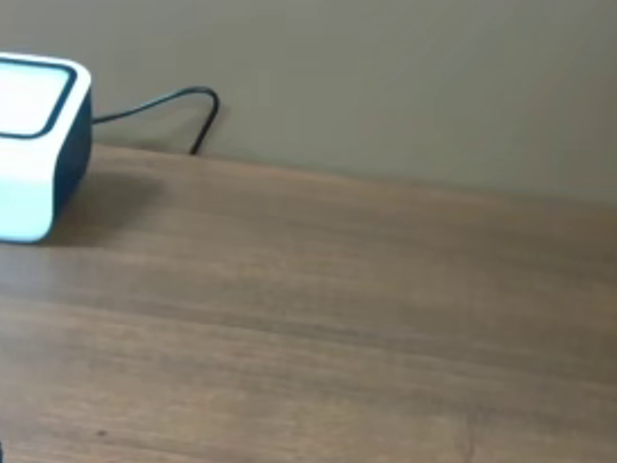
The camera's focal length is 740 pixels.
| farther-by the spot at [264, 114] vs the spot at [28, 307] (metres) | 0.195 |
| farther-by the spot at [173, 239] vs the spot at [14, 298] (metres) | 0.074 |
| farther-by the spot at [450, 209] vs the spot at [543, 355] (metres) | 0.160 |
| the spot at [146, 228] depth estimate (metres) | 0.518 |
| measured distance the spot at [173, 239] to the spot at [264, 114] (metres) | 0.163 |
